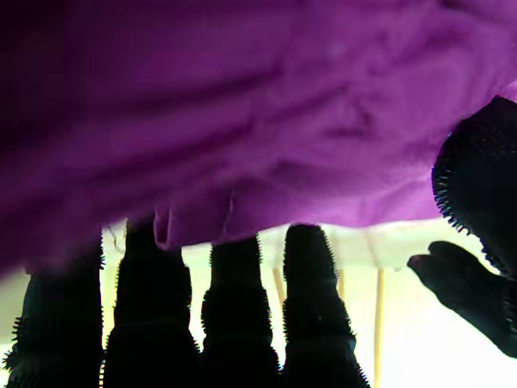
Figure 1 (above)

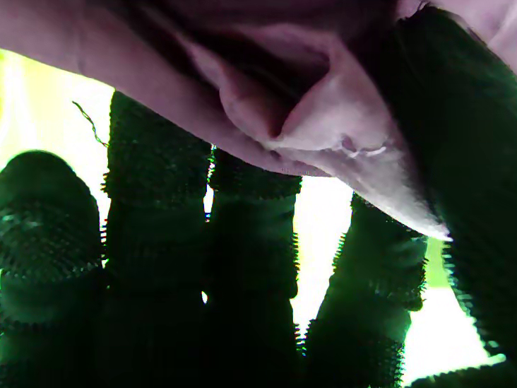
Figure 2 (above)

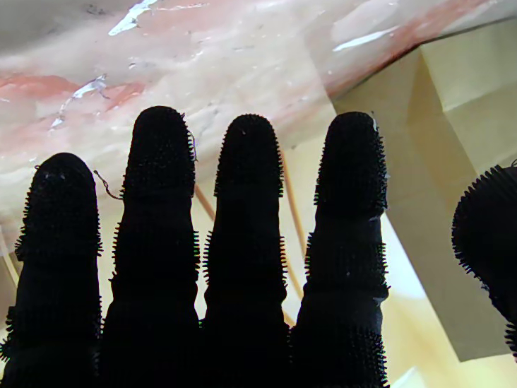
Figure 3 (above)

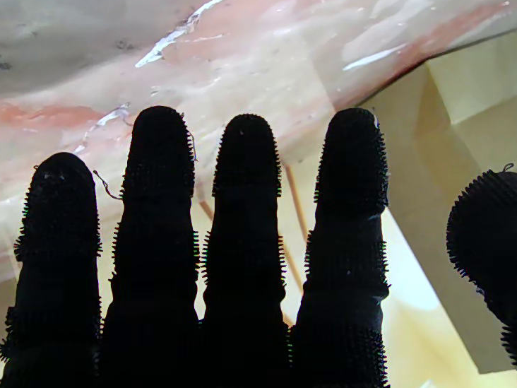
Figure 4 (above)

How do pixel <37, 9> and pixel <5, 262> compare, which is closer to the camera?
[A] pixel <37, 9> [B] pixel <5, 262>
A
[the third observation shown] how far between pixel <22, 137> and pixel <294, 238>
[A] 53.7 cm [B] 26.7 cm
A
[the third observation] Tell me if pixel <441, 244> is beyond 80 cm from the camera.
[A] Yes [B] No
B
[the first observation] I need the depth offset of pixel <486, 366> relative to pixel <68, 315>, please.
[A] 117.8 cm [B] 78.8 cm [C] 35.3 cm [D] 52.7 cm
D
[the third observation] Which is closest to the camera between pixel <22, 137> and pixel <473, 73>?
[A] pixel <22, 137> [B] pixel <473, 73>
A
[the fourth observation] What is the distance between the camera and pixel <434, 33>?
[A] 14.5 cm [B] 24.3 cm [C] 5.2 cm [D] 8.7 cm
B
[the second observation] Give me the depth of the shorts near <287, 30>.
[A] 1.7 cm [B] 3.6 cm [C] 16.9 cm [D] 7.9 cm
D
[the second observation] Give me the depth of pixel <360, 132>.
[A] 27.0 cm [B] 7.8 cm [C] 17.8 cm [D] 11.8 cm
B
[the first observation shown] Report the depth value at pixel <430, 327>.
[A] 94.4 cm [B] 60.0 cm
B
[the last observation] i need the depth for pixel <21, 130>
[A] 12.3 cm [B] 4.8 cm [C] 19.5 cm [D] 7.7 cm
A
